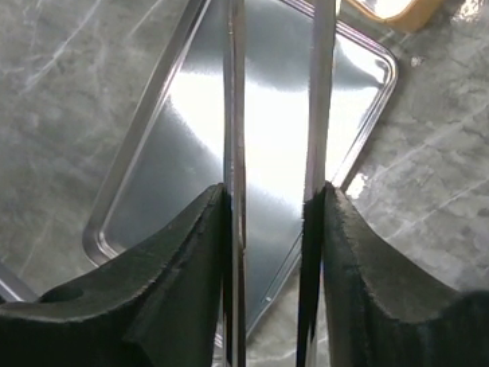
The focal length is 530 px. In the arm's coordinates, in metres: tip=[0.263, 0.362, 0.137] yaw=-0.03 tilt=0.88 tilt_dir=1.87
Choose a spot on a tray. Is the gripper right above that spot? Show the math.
Tray: pixel (169, 156)
Where the gripper would land: (375, 157)
Error right in the image ≈ -0.120 m
Error up in the image ≈ -0.004 m
Image right, in the arm's axes = (cos(yaw), sin(yaw)) = (cos(-0.03), sin(-0.03)) = (1.000, -0.030)
Image up, in the arm's axes = (-sin(yaw), cos(yaw)) = (0.030, 1.000)
Move = error right × image right + error up × image up = -0.120 × (1.000, -0.030) + (-0.004) × (0.030, 1.000) = (-0.120, 0.000) m
Goal = tip + move = (0.263, 0.362) + (-0.120, 0.000) = (0.143, 0.362) m
Length of the move = √((-0.120)² + 0.000²) = 0.120 m
Lined up (within 0.02 m)? 0.120 ≥ 0.02, so no
